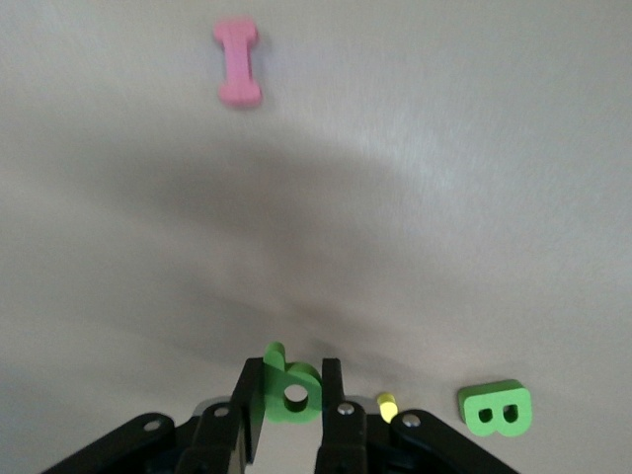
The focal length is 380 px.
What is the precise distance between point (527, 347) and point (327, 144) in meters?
0.153

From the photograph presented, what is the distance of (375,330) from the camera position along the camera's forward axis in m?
0.208

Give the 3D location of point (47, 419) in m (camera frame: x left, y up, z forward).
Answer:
(0.156, -0.104, 0.218)

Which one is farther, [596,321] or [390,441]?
[596,321]

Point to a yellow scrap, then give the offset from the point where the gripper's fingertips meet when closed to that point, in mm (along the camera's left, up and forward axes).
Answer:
[387,403], offset (-49, -31, 45)

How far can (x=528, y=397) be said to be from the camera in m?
0.199

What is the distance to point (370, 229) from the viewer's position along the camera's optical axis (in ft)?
0.646

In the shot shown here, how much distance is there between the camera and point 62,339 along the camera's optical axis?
208mm

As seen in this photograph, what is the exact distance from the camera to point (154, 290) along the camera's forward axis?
202 mm

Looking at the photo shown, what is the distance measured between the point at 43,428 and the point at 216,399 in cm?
10.2

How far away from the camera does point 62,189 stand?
0.191 meters

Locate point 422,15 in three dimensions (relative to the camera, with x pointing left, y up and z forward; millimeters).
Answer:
(-48, 104, 176)

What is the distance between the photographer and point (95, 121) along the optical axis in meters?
0.188

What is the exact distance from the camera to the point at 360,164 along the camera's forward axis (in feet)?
0.630

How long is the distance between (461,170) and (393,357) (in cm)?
10.6

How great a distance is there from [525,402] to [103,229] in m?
0.239
